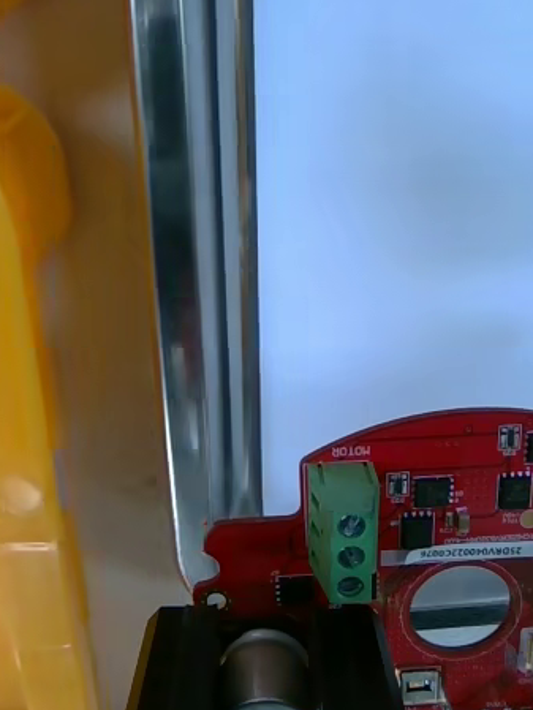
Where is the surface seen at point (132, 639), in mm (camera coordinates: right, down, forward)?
(-51, 108, 239)

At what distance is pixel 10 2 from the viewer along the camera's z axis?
0.459ft

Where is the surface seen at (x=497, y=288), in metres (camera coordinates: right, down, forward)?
(0.068, -0.020, 0.182)

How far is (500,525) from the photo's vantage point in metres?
0.118

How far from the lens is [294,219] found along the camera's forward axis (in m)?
0.168

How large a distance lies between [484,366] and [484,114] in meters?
0.076

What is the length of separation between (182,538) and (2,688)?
12.8cm

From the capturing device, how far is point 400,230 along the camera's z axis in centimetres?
17.2

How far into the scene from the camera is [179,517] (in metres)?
0.179

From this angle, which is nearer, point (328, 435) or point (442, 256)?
point (442, 256)

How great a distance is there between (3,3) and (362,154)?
0.093 meters

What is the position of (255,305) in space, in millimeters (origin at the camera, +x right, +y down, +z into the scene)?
(-3, -14, 179)

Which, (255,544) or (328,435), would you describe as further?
(328,435)

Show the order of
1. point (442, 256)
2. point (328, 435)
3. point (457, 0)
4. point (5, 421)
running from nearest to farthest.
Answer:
point (5, 421) → point (457, 0) → point (442, 256) → point (328, 435)

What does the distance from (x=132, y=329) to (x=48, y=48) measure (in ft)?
0.249

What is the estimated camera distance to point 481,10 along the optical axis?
148 millimetres

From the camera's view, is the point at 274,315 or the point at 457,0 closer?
the point at 457,0

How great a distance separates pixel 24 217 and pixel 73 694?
11.8 cm

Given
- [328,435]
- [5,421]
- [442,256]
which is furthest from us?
[328,435]

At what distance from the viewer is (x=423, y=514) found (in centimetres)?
11.7

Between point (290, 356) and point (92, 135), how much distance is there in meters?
0.082

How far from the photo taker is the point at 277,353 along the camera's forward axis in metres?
0.187

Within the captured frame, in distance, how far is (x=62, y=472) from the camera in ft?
0.662
